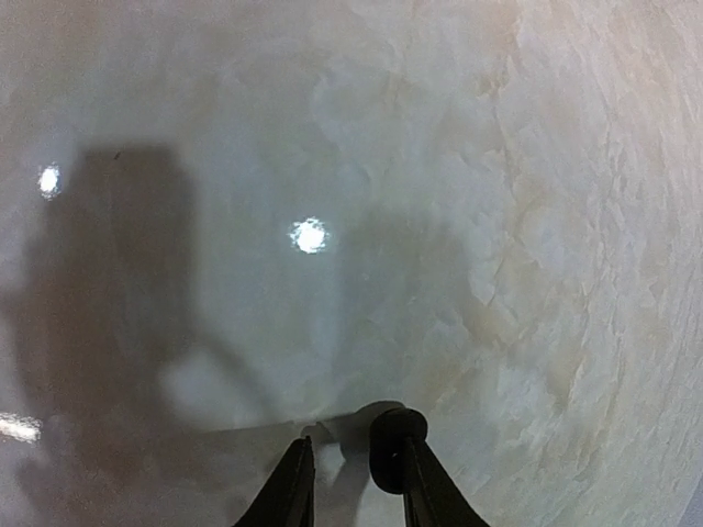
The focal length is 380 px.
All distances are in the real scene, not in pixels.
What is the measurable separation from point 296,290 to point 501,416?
9.1 centimetres

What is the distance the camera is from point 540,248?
0.12 m

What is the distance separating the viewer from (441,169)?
10.9cm

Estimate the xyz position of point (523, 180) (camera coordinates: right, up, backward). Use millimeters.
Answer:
(60, 29, -121)

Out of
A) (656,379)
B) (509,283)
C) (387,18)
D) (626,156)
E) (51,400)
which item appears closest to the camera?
(51,400)

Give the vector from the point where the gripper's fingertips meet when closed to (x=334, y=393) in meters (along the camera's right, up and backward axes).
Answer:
(-0.007, 0.015, -0.009)

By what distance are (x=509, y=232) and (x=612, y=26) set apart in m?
0.15

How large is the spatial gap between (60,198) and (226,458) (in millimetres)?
83

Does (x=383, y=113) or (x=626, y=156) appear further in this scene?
(x=626, y=156)

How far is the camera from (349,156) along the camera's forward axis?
0.10 meters

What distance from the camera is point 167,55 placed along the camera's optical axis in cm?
8.0

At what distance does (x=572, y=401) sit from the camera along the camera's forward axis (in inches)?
5.54

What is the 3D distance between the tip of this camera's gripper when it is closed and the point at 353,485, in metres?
0.02

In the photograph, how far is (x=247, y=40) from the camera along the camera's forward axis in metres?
0.09

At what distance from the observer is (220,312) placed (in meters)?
0.09

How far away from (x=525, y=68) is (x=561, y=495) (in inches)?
7.98

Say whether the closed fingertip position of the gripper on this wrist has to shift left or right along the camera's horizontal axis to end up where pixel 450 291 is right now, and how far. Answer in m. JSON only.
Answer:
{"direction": "right", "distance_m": 0.029}

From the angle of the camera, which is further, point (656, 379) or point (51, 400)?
point (656, 379)

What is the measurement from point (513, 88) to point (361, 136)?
0.07 meters

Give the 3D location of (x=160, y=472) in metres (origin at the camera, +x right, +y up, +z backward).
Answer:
(-0.055, -0.060, -0.086)

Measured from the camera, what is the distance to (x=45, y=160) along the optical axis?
7.1 cm

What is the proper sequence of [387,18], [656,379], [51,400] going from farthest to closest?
[656,379] > [387,18] > [51,400]

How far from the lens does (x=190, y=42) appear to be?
82 millimetres

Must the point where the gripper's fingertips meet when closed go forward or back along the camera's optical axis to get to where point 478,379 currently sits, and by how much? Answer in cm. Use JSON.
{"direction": "forward", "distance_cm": 2.6}

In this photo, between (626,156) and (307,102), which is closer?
(307,102)

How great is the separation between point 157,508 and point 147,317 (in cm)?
6.1

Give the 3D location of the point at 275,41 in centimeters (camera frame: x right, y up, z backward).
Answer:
(-2.2, 6.1, -9.0)
